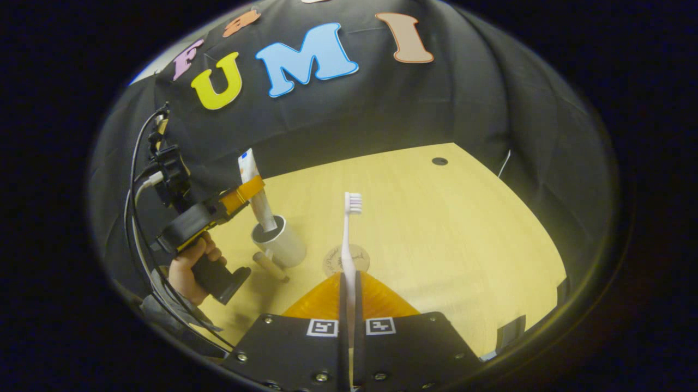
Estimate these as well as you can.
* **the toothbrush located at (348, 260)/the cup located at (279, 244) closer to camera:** the toothbrush
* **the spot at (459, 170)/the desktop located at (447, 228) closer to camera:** the desktop located at (447, 228)
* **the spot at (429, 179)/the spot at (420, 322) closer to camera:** the spot at (420, 322)
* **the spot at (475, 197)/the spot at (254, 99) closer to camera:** the spot at (475, 197)
